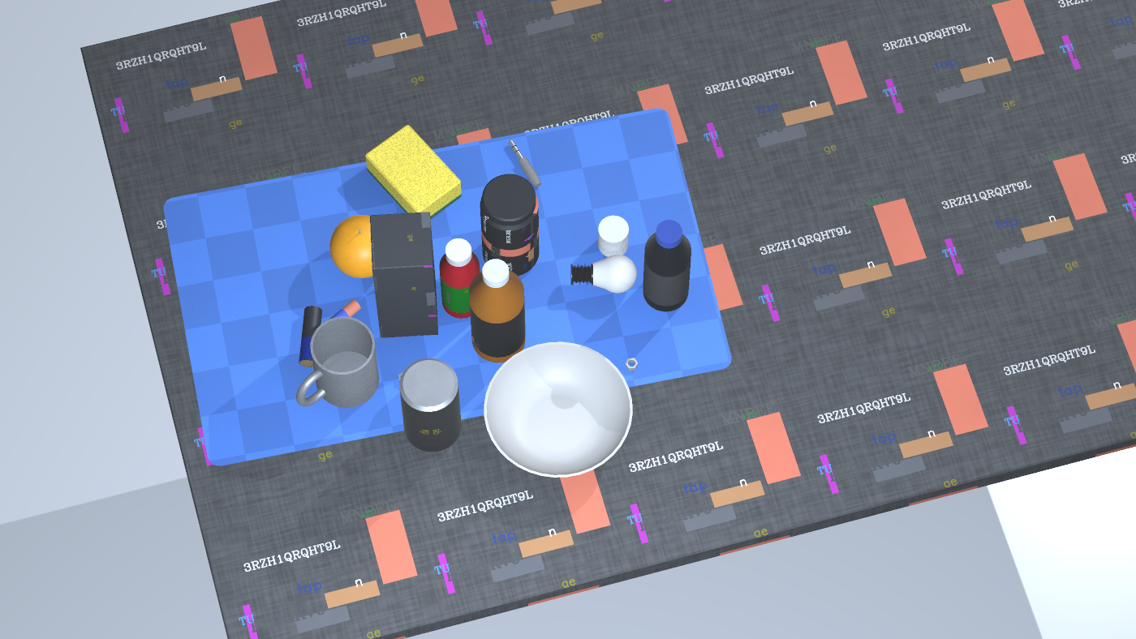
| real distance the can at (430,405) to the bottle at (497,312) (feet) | 0.4 |
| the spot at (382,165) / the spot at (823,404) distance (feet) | 1.9 |
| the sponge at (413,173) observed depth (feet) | 12.8 |
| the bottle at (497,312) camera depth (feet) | 12.2 |
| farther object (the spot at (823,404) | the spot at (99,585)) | spot at (99,585) |
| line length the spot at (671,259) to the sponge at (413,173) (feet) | 1.1 |
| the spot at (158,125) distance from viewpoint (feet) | 13.0 |
